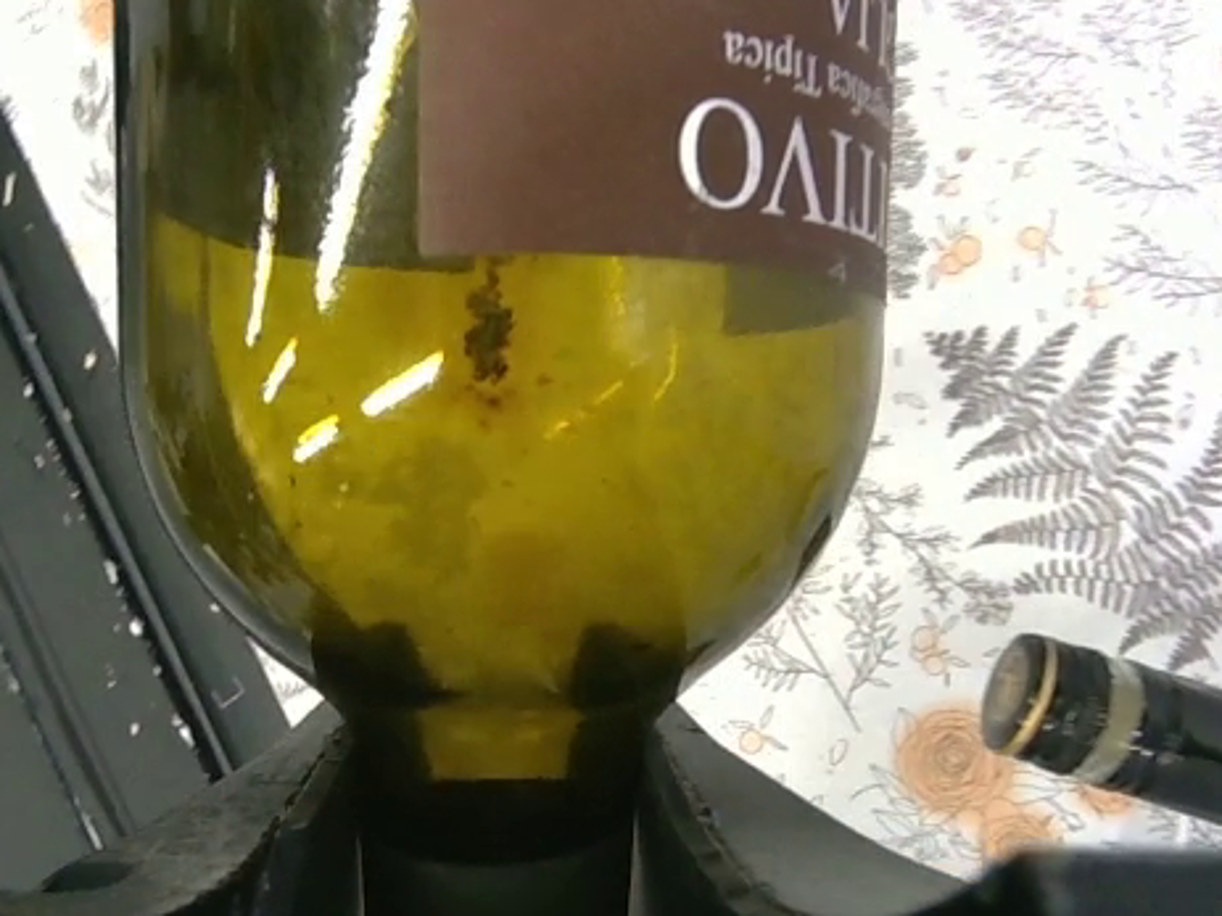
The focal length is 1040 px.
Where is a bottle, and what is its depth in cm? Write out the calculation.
Location: (1157, 737)
Edges: (1150, 803), (1190, 683)
Size in pixels = √((1190 - 1150)² + (803 - 683)²) = 126 px
True size ≈ 2.7 cm
Distance from the camera = focal length · true size / size in pixels = 1040 · 2.7 / 126 = 22.3 cm
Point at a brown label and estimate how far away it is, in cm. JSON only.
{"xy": [658, 80], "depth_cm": 7.0}
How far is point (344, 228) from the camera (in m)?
0.074
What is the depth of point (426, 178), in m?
0.071
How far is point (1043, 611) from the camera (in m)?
0.392
